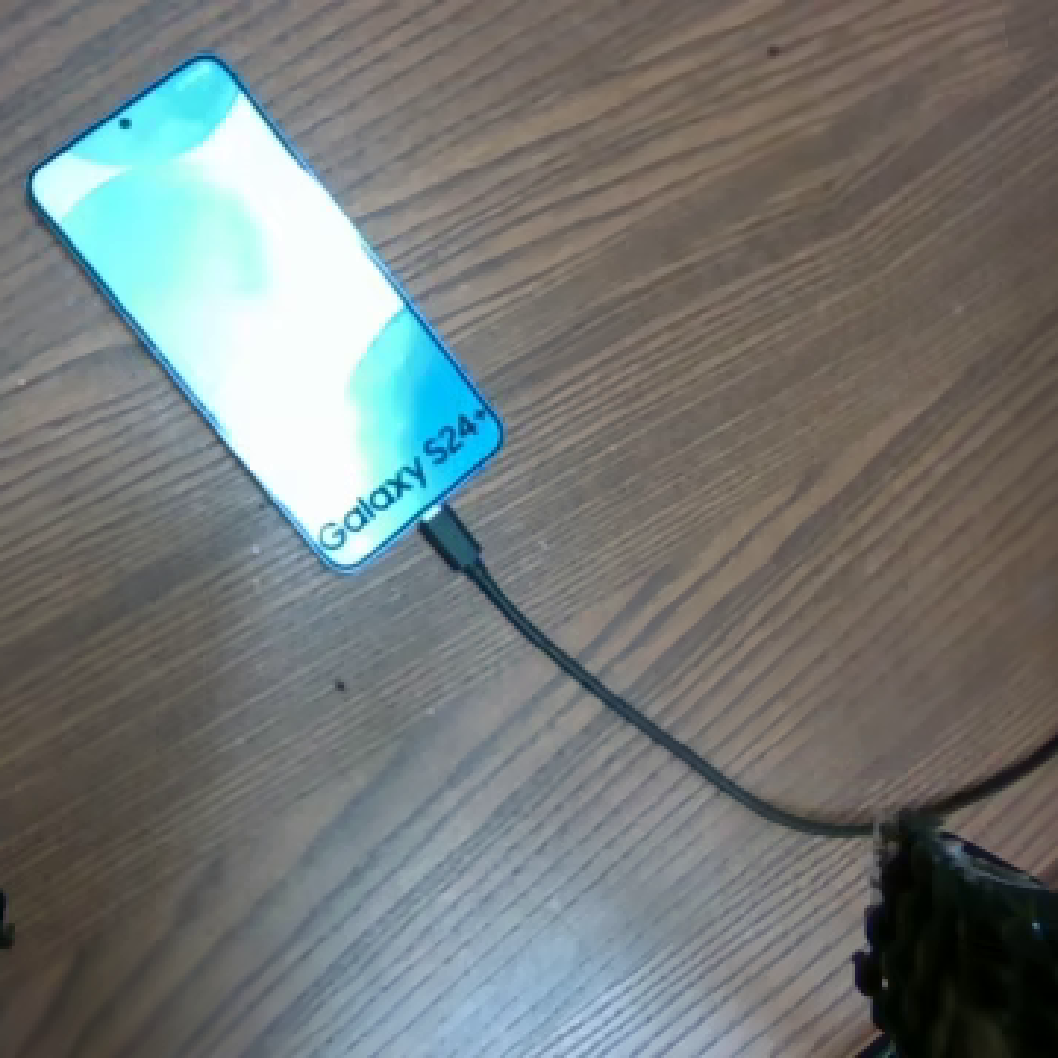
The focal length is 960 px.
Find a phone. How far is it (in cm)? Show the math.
Pixel: (198, 221)
Endpoints: (115, 116), (427, 510)
Size in the image = √((427 − 115)² + (510 − 116)²) = 503 px
Physical size ≈ 15.6 cm
Depth = focal length × physical size ÷ size in the image = 960 × 15.6 ÷ 503 = 29.8 cm
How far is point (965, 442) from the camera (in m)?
0.38
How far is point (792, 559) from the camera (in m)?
0.36
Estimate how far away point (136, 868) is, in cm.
30.4
